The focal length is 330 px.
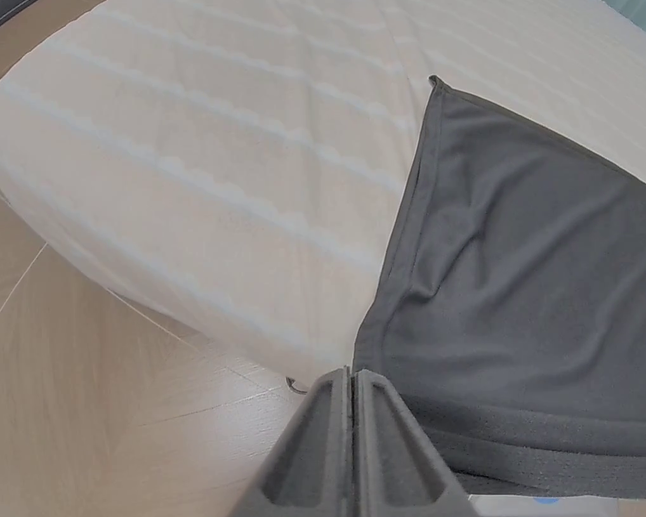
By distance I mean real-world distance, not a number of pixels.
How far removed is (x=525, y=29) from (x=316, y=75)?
1.514ft

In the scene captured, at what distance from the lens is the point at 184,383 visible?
0.60 m

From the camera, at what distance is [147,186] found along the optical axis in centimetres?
25.2

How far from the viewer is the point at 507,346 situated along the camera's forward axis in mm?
229

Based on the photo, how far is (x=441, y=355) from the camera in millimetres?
224

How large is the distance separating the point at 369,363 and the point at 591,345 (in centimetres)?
19.9

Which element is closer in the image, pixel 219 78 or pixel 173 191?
pixel 173 191

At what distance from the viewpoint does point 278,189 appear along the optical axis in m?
0.26

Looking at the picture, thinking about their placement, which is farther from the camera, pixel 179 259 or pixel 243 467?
pixel 243 467

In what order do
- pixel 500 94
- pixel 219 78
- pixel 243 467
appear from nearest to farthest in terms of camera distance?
pixel 219 78 → pixel 500 94 → pixel 243 467

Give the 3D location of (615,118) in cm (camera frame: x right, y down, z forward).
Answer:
(48.1, -21.8, 38.5)

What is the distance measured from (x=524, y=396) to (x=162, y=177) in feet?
1.09

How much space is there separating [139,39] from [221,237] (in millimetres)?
289

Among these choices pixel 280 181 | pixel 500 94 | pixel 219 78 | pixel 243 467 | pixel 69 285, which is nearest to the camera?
pixel 280 181

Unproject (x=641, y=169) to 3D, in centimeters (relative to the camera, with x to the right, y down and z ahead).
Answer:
(47.7, -11.9, 34.8)

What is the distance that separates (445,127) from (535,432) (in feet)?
0.94

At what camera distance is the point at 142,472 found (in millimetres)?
526

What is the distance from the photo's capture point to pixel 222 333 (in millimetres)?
271

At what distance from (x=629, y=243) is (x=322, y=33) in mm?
446

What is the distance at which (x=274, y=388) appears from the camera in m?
0.62

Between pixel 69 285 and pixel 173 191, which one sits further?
pixel 69 285

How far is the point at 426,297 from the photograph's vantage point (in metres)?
0.24

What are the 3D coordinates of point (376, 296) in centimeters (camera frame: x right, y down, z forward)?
(3.9, 2.8, 24.1)
